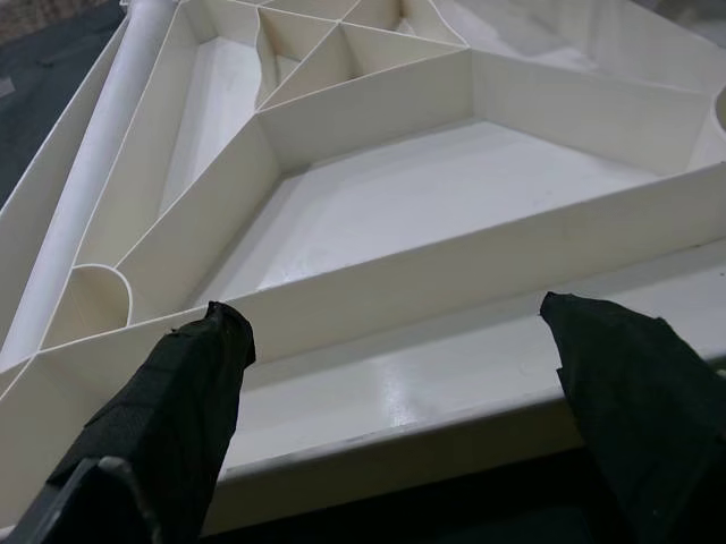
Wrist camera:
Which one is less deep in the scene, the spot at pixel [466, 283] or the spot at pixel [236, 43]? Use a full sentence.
Between the spot at pixel [466, 283] and the spot at pixel [236, 43], the lens is nearest to the spot at pixel [466, 283].
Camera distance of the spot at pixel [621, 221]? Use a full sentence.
From the lens, the spot at pixel [621, 221] is about 0.133 meters away.
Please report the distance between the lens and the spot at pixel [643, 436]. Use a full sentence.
The spot at pixel [643, 436] is at a depth of 0.069 meters.
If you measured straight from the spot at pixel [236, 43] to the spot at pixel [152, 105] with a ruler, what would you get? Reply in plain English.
Straight-line distance, the spot at pixel [236, 43] to the spot at pixel [152, 105]: 0.123 meters.
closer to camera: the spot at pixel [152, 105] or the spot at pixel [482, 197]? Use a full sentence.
Comparing the spot at pixel [152, 105] and the spot at pixel [482, 197], the smaller distance from the camera belongs to the spot at pixel [482, 197].
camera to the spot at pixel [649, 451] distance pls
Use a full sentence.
In this image, the depth of the spot at pixel [649, 451] is roughly 0.068 meters.
